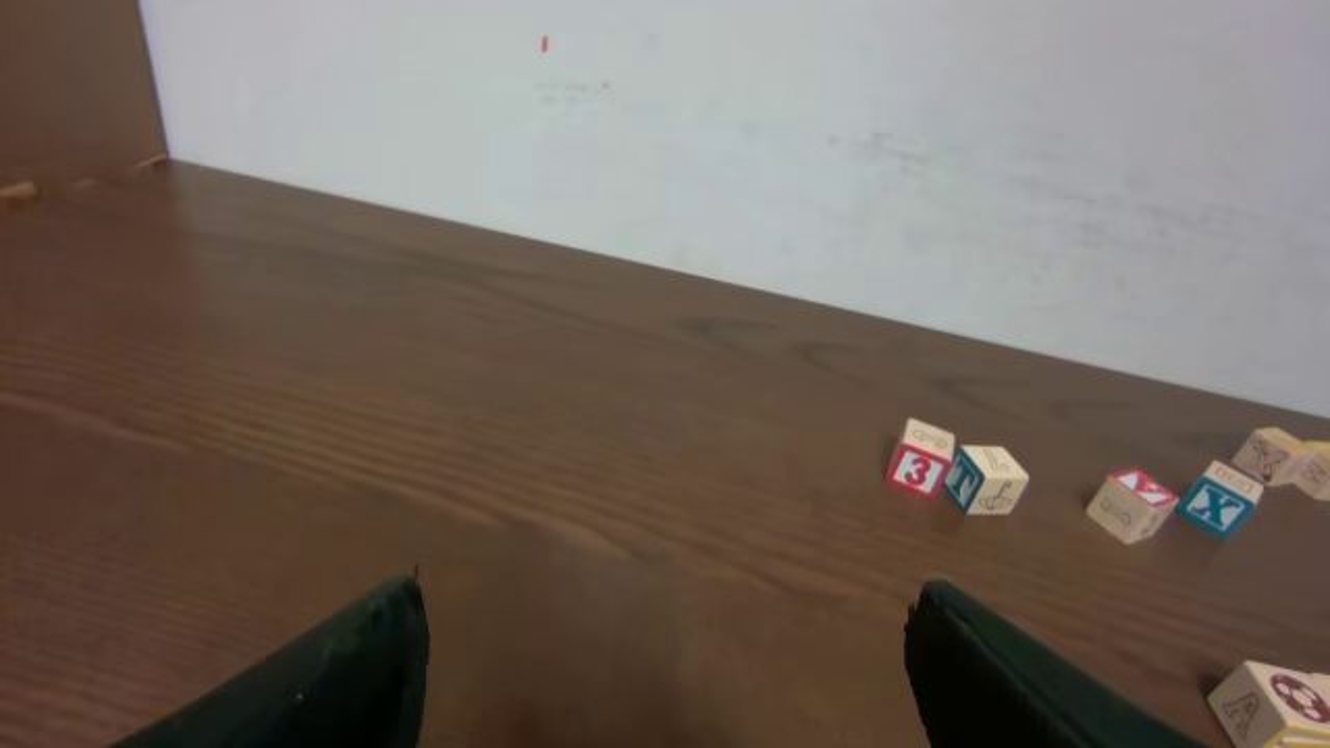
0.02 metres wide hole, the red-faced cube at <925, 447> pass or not No
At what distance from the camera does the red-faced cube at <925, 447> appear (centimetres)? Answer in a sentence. The camera sees the red-faced cube at <925, 447> at a depth of 39.1 centimetres.
